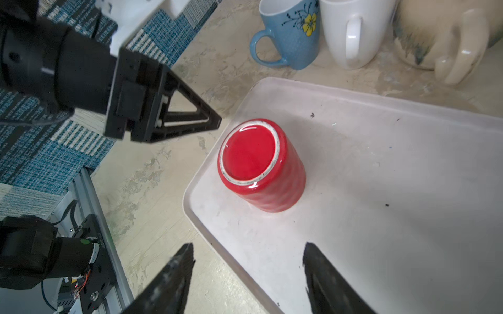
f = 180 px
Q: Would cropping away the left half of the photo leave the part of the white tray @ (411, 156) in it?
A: yes
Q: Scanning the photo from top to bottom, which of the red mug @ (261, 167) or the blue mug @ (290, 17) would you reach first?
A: the blue mug
